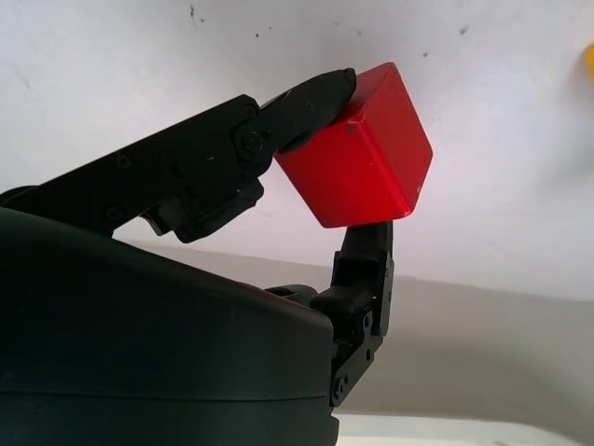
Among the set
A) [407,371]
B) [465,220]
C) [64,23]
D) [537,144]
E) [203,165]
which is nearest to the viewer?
[203,165]

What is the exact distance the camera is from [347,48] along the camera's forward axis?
242 millimetres

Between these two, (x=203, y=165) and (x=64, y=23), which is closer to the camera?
(x=203, y=165)

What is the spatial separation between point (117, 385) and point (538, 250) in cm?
65.9

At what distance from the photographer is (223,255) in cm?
65.7

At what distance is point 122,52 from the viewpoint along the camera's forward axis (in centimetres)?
26.2

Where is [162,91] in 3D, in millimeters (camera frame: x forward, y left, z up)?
(296, 108, 105)

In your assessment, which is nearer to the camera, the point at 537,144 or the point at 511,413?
the point at 537,144

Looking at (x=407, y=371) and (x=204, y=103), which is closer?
(x=204, y=103)

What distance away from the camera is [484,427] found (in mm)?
757

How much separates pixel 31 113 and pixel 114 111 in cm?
7.9

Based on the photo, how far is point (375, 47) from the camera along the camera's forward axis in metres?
0.238

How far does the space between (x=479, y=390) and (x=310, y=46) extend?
95.5 centimetres

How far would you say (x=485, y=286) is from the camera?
0.781 meters

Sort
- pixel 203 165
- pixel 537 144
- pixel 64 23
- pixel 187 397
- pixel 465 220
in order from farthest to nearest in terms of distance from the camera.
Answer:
pixel 465 220
pixel 537 144
pixel 64 23
pixel 203 165
pixel 187 397

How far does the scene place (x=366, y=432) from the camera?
0.703m

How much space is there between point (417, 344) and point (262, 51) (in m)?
0.845

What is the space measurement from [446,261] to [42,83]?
0.608m

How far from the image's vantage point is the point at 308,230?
1.814 feet

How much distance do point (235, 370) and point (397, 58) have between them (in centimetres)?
23.7

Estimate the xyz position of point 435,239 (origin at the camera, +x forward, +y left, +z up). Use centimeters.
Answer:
(54.3, -20.6, -2.4)

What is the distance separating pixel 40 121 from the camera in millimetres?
339

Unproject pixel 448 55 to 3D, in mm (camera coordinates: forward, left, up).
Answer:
(238, -99, 110)
